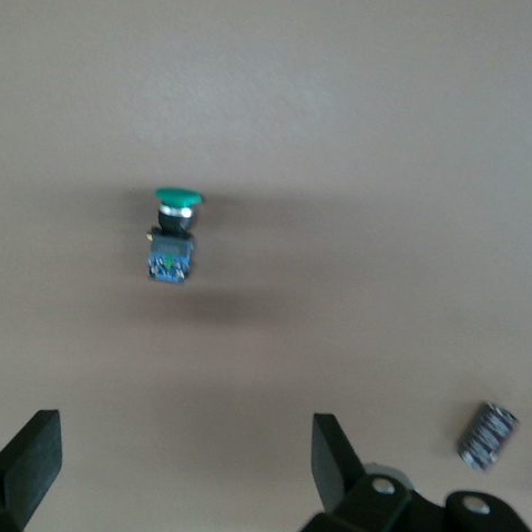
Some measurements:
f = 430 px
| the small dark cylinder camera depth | 42 centimeters |
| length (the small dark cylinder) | 6 centimeters |
